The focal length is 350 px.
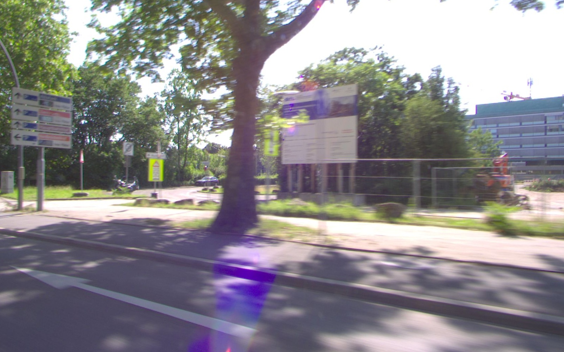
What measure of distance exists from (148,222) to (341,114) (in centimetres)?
1314

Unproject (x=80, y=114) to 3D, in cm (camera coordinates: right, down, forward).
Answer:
(-2168, -642, 3661)

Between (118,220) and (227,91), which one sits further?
(118,220)

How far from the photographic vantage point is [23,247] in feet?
24.5

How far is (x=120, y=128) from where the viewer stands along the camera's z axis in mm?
42489

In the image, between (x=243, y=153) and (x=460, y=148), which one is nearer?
(x=243, y=153)

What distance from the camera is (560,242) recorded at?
7.83m

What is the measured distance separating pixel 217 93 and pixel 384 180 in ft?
41.7

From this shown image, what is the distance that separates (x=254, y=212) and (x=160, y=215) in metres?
4.59

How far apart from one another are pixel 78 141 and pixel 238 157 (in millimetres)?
37549

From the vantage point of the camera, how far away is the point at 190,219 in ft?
35.1

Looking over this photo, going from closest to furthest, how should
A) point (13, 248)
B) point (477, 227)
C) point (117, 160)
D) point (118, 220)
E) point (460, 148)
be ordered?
point (13, 248) → point (477, 227) → point (118, 220) → point (460, 148) → point (117, 160)

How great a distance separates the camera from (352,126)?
64.3 feet

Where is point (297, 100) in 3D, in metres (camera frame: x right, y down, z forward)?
(0.96, -4.53, 21.59)

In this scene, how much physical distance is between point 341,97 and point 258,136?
37.1ft

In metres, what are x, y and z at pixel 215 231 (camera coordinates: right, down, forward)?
(-1.63, 1.30, 8.44)

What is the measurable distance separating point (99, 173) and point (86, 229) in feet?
89.8

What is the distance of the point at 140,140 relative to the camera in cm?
4923

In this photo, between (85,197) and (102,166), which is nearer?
(85,197)

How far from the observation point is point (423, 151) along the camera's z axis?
20233mm

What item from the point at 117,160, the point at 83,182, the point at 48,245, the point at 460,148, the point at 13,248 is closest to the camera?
the point at 13,248

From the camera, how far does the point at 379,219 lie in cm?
1055

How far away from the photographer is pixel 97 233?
28.1 ft
